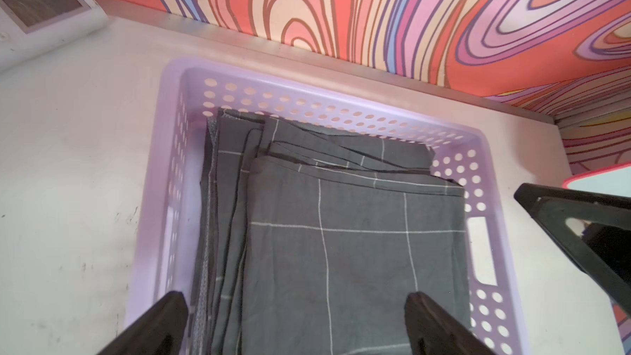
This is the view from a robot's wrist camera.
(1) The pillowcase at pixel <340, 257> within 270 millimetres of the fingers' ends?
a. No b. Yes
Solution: b
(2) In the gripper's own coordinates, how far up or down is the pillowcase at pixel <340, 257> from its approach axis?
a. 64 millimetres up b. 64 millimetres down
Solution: b
